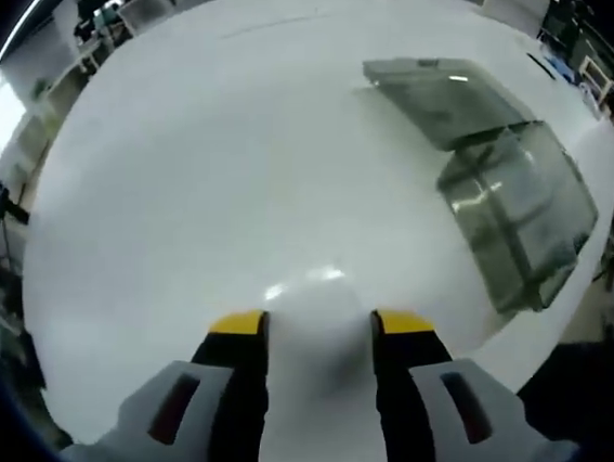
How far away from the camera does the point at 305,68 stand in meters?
0.211

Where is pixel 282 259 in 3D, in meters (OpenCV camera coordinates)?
(-0.016, 0.018, 0.143)

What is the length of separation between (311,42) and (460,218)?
0.938 ft

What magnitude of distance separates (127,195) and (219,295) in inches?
5.68

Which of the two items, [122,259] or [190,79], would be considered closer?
[122,259]

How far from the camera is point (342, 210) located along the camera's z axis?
15.0cm

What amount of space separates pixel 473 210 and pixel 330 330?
0.440ft

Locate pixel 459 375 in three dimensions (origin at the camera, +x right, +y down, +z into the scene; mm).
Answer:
(45, 46, 48)

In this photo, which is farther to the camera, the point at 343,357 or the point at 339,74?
the point at 339,74

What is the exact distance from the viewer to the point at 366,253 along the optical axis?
0.140 metres

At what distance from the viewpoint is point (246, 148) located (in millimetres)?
175

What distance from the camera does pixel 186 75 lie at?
9.28 inches

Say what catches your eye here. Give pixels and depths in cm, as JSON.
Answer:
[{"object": "flat lid", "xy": [432, 98], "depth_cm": 15.6}, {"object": "white table", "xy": [198, 155], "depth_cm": 17.8}]

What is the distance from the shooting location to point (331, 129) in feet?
0.573

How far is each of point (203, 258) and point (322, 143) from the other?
123mm

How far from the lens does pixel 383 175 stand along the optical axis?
0.157m

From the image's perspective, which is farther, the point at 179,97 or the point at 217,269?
the point at 179,97

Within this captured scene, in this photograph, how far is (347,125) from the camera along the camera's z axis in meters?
0.176
